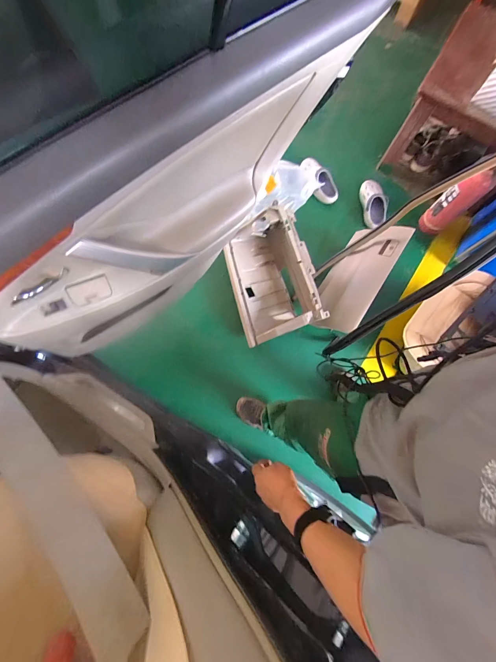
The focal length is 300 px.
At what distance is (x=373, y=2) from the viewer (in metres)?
0.482

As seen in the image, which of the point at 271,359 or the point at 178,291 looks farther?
the point at 271,359

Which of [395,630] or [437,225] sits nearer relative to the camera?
[395,630]

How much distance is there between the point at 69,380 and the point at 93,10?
0.996m

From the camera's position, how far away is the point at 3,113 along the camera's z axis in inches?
37.25

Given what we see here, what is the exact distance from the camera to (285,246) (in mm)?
1460

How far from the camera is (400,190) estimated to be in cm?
164.6

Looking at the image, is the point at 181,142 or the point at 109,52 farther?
the point at 109,52

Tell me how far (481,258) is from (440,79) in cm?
128.0

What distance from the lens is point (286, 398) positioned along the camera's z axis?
1345 millimetres

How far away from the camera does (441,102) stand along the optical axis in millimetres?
1220

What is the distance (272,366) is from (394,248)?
733mm

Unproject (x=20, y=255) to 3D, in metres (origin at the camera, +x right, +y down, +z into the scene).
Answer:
(-0.396, -0.131, 0.514)

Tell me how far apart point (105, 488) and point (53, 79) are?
1.203 metres

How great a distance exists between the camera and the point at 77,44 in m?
0.803

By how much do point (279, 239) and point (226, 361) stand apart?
65.4 centimetres

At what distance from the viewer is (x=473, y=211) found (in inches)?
60.12

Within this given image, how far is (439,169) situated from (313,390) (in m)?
1.236

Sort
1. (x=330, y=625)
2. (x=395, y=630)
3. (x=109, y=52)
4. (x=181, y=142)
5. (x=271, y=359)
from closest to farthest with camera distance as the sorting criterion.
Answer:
(x=395, y=630)
(x=181, y=142)
(x=330, y=625)
(x=109, y=52)
(x=271, y=359)

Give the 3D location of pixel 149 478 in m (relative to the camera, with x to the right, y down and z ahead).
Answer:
(-0.276, 0.414, 0.829)

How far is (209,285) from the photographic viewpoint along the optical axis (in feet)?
4.511

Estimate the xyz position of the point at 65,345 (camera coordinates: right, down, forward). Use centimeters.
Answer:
(-51.4, 4.0, 83.1)

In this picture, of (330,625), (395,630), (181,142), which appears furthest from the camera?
(330,625)
